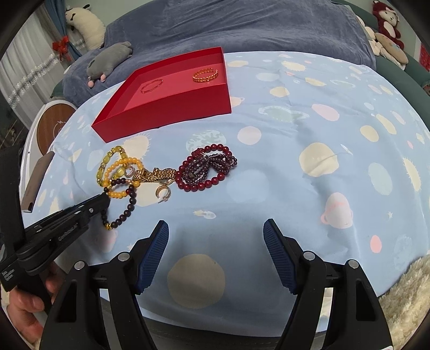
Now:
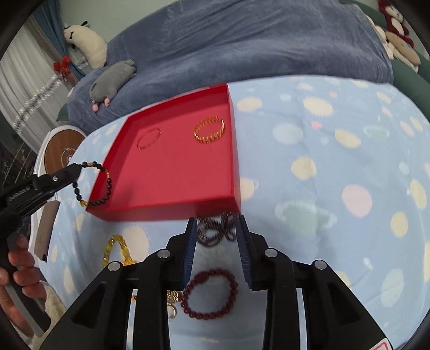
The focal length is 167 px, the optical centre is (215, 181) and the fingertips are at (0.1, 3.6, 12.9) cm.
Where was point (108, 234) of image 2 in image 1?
[107, 150]
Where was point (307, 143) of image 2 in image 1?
[282, 80]
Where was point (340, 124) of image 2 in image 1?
[310, 75]
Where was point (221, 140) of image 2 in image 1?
[215, 79]
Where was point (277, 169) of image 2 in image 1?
[259, 92]
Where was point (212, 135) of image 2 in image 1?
[208, 77]
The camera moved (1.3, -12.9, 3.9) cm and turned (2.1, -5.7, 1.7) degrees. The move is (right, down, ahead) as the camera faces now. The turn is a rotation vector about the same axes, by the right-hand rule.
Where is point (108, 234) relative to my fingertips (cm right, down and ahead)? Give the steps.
Match in image 1: (107, 150)
Lens distortion: too large to triangulate
Depth by eye ≈ 23.0 cm
Right of the camera ≈ -18.3 cm
Down from the camera ≈ 9.0 cm
Offset = (right, down, depth) − fingertips = (-18.3, 9.0, 23.0) − (0.1, 3.6, 12.9) = (-18.4, 5.4, 10.1) cm
If I closed now, would that point be between the fingertips? no
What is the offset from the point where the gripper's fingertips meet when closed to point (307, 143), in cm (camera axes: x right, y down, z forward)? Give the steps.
Match in image 1: (282, 80)
Lens distortion: too large to triangulate
Depth by eye ≈ 21.2 cm
Right of the camera ≈ 13.2 cm
Down from the camera ≈ -5.5 cm
Offset = (right, down, depth) − fingertips = (13.2, -5.5, 21.2) − (0.1, 3.6, 12.9) = (13.1, -9.1, 8.3) cm
If I closed now, would that point be between the fingertips? no
